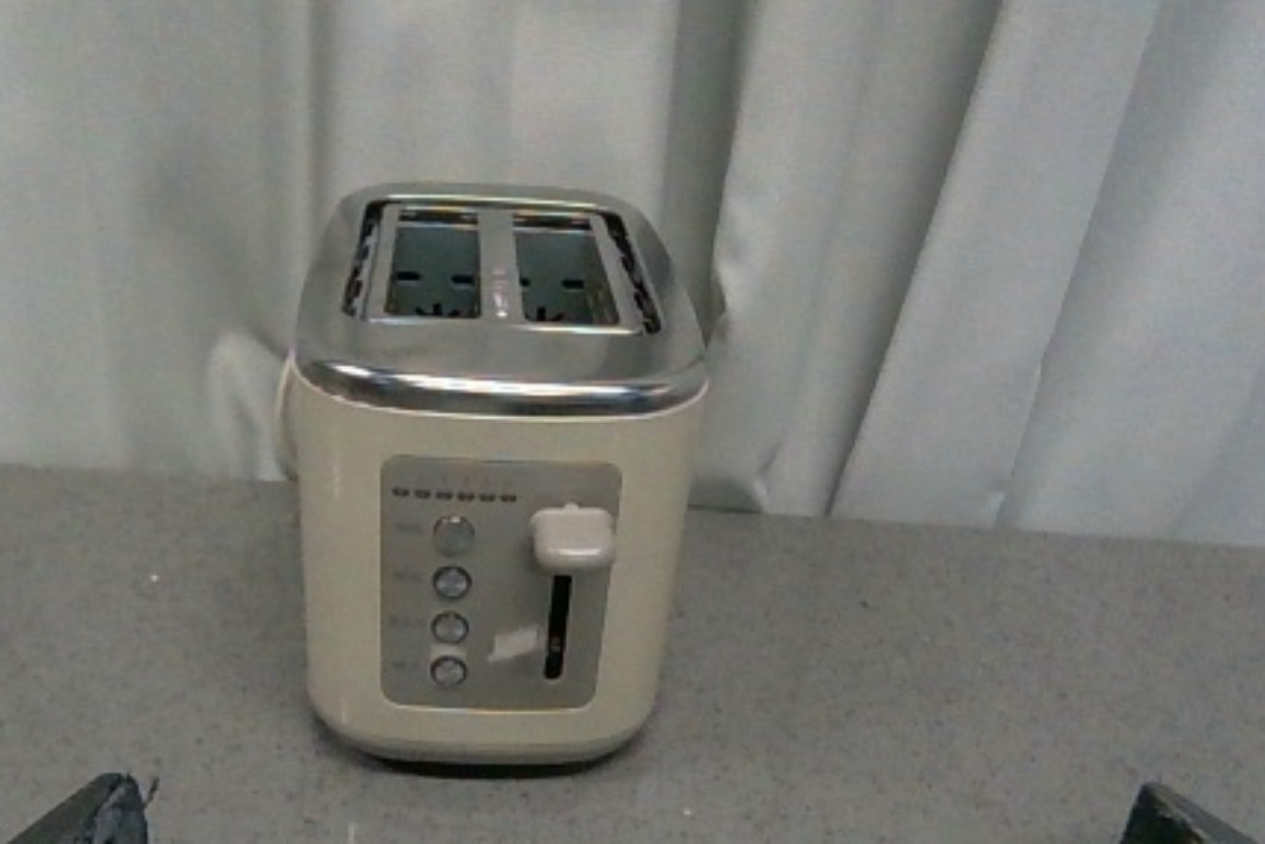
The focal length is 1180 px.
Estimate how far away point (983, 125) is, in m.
0.564
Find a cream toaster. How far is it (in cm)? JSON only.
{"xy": [496, 379], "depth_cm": 39.6}
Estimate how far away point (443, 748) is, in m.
0.479
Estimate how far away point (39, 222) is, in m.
0.634
